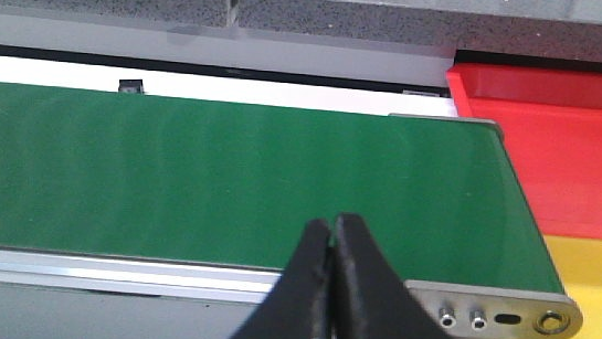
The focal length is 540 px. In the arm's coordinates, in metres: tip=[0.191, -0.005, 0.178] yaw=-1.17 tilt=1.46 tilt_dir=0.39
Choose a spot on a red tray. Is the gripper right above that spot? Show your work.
Red tray: at (595, 142)
Spot straight below the gripper: below the picture
Offset right in the picture ≈ 0.239 m
Offset up in the picture ≈ 0.342 m
Picture right, in the arm's axes = (cos(yaw), sin(yaw)) = (cos(-1.17), sin(-1.17)) = (0.390, -0.921)
Picture up, in the arm's axes = (-sin(yaw), cos(yaw)) = (0.921, 0.390)
Move = offset right × picture right + offset up × picture up = 0.239 × (0.390, -0.921) + 0.342 × (0.921, 0.390) = (0.408, -0.087) m
New position = tip + move = (0.191, -0.005) + (0.408, -0.087) = (0.599, -0.092) m
Distance to move = √(0.408² + (-0.087)²) = 0.417 m
Lined up (within 0.02 m)? 0.417 ≥ 0.02, so no
